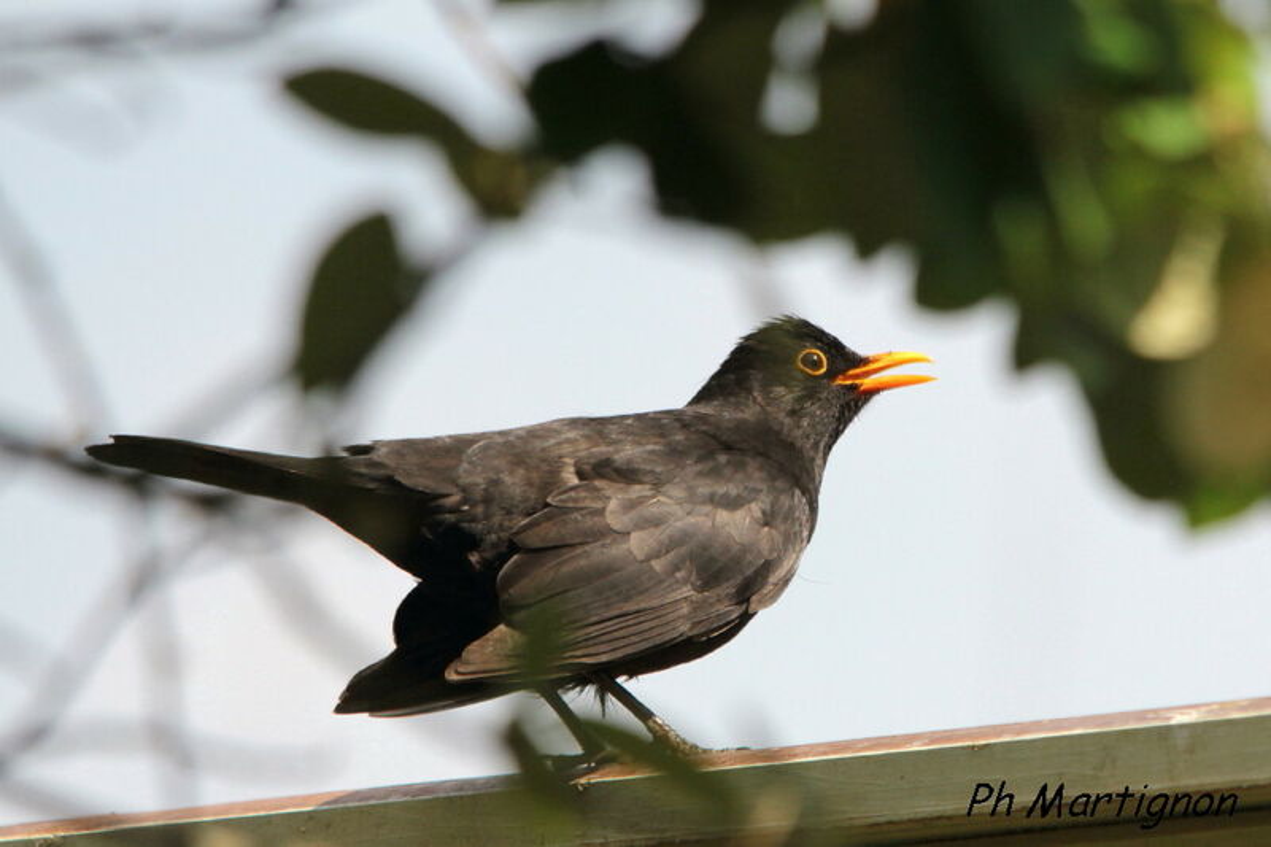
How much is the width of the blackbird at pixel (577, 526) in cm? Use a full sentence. Width-wise, the blackbird at pixel (577, 526) comes in at 9.2 centimetres.
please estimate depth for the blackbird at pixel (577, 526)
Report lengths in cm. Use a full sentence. From the viewpoint of this photo, the blackbird at pixel (577, 526) is 68.8 centimetres away.
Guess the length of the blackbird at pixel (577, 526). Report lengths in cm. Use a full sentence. The physical length of the blackbird at pixel (577, 526) comes to roughly 23.5 centimetres.
